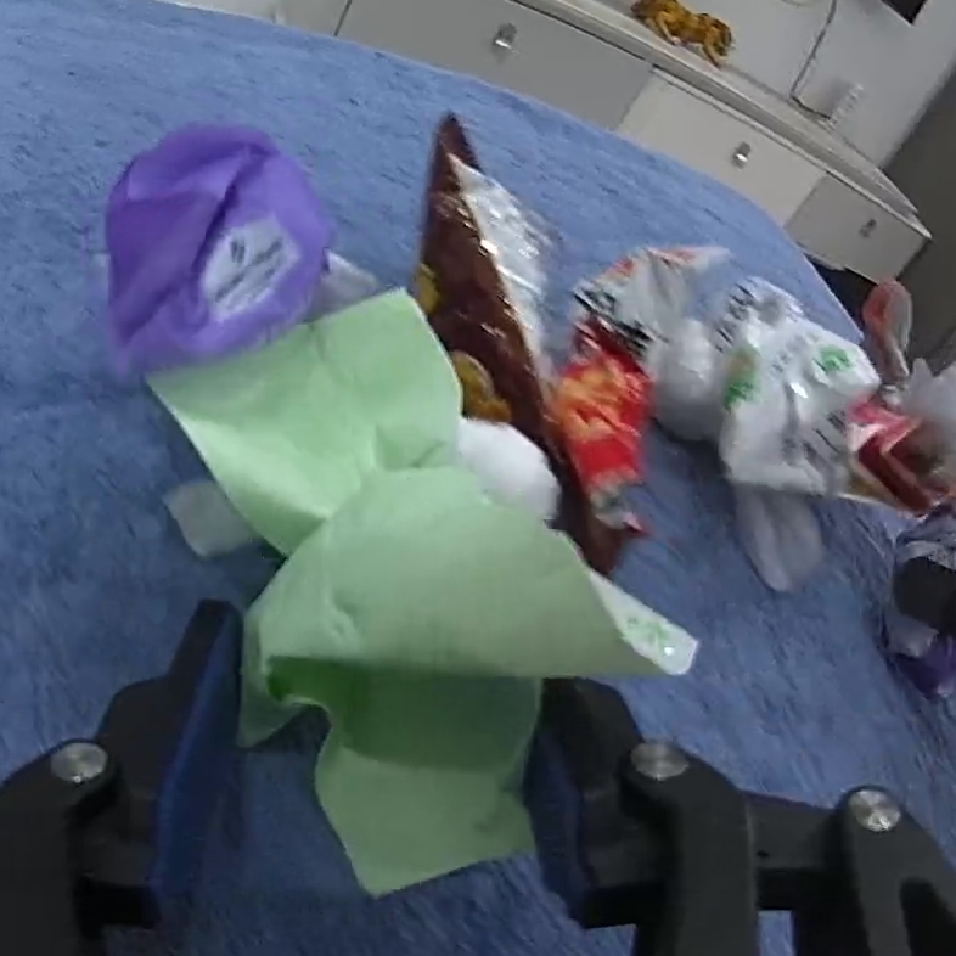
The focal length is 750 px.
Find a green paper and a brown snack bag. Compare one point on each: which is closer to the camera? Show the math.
Green paper: pixel (350, 398), depth: about 13.3 cm
Brown snack bag: pixel (465, 293), depth: about 20.1 cm
Comparison: 13.3 < 20.1
Closer: green paper
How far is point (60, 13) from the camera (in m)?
0.295
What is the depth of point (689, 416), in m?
0.215
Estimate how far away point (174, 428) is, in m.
0.176
